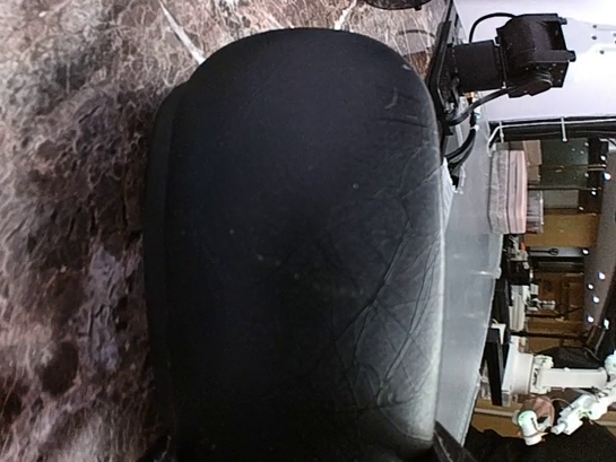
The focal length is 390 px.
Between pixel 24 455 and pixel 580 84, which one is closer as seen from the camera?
pixel 24 455

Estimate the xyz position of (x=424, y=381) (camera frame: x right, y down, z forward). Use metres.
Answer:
(0.024, 0.030, 0.072)

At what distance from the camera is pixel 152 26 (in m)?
0.12

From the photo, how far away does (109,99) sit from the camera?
10.5 centimetres

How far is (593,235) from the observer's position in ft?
10.77

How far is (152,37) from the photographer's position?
0.12 m

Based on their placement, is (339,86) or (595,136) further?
(595,136)

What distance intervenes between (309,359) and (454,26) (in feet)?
1.98

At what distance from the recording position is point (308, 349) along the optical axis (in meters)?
0.07

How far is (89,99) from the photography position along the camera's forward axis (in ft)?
0.33

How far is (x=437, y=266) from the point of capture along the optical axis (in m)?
0.08

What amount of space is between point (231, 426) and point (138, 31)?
4.84 inches

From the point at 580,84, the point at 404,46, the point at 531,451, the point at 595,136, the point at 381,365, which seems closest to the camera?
the point at 381,365

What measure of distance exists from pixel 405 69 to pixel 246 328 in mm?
65

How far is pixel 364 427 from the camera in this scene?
0.228 ft

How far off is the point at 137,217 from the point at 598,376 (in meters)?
1.06

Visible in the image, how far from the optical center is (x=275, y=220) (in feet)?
0.24

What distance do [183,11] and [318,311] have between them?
0.12 m

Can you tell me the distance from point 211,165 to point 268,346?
0.04 metres

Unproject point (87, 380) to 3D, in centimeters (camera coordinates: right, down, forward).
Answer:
(-6.6, 4.5, 9.8)

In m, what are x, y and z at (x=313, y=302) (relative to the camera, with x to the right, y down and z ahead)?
(0.001, 0.013, 0.072)

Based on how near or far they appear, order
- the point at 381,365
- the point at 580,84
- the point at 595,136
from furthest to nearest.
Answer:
the point at 595,136
the point at 580,84
the point at 381,365

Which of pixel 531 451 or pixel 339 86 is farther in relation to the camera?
pixel 531 451
